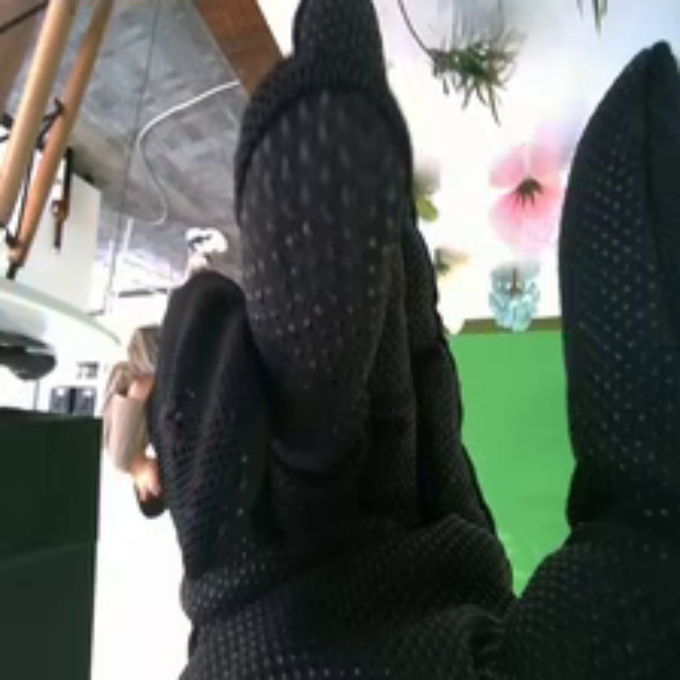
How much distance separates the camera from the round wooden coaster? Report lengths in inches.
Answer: This image doesn't seem to have a round wooden coaster in it.
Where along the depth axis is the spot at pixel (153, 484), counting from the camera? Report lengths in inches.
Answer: 87.0 in
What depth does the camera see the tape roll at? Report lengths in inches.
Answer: This image doesn't seem to have a tape roll in it.
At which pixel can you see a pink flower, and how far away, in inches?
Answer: (526, 198), 8.1 in
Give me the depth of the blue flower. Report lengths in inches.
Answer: 12.6 in
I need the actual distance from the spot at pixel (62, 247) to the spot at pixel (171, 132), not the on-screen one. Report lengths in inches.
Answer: 29.1 in
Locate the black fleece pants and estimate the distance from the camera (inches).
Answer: I can't see the black fleece pants here.
